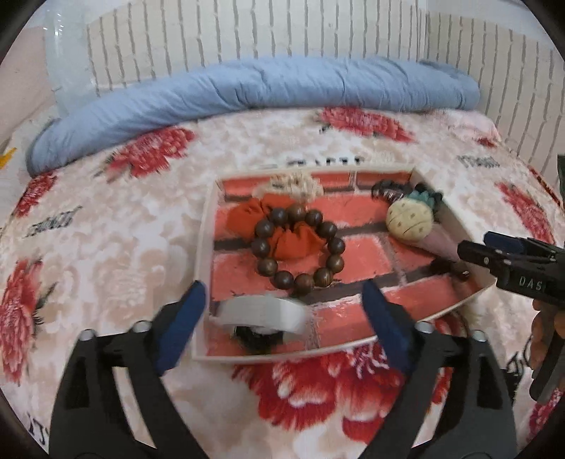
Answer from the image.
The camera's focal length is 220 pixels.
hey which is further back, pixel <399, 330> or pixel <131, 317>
Pixel <131, 317> is further away.
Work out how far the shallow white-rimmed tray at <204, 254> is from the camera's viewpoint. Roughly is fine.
Close to 20cm.
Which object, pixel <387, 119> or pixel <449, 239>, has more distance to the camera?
I'd go with pixel <387, 119>.
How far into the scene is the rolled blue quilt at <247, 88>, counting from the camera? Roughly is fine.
That's 53cm.
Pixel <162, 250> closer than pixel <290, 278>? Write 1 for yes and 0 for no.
0
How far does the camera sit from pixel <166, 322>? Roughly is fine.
It's about 7cm away.
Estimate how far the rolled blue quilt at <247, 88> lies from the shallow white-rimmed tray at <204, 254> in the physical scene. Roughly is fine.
Close to 53cm.
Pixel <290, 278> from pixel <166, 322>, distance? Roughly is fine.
roughly 13cm
